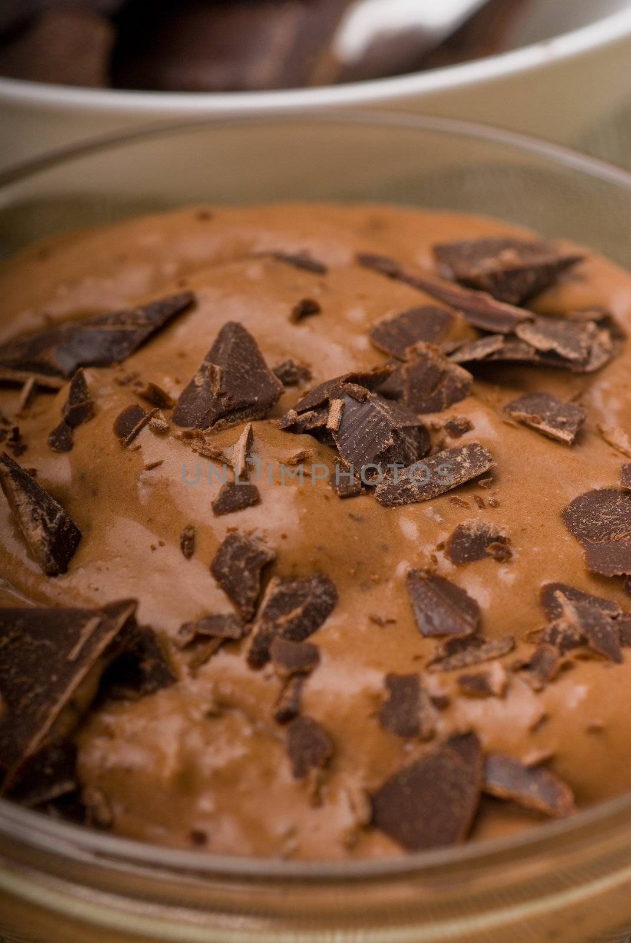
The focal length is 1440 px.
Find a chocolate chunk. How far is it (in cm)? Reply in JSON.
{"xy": [453, 295], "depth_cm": 22.0}
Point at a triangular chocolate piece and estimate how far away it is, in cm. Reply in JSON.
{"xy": [228, 384], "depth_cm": 19.6}
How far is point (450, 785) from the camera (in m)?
0.164
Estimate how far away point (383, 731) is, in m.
0.168
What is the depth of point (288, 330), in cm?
20.9
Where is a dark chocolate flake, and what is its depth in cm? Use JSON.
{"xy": [504, 265], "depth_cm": 22.5}
